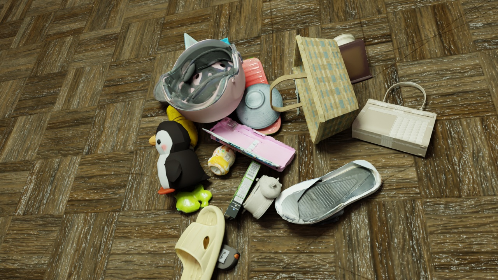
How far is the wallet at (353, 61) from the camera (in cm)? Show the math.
Endpoints: (351, 41), (364, 80)
Actual size ≈ 11.3 cm
Size in the image = √((364 - 351)² + (80 - 41)²) = 41 px
Focal length ≈ 360 px
Distance from the camera = focal length × actual size / size in the image = 360 × 11.3 / 41 = 99.2 cm
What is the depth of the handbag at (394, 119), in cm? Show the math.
Endpoints: (353, 120), (429, 141)
Actual size ≈ 19.9 cm
Size in the image = √((429 - 353)² + (141 - 120)²) = 79 px
Distance from the camera = focal length × actual size / size in the image = 360 × 19.9 / 79 = 90.7 cm
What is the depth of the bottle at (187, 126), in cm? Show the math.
Endpoints: (168, 105), (197, 142)
Actual size ≈ 14.1 cm
Size in the image = √((197 - 168)² + (142 - 105)²) = 47 px
Distance from the camera = focal length × actual size / size in the image = 360 × 14.1 / 47 = 108.0 cm
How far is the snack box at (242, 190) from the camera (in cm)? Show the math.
Endpoints: (256, 162), (228, 218)
Actual size ≈ 16.0 cm
Size in the image = √((256 - 228)² + (218 - 162)²) = 63 px
Distance from the camera = focal length × actual size / size in the image = 360 × 16.0 / 63 = 91.4 cm
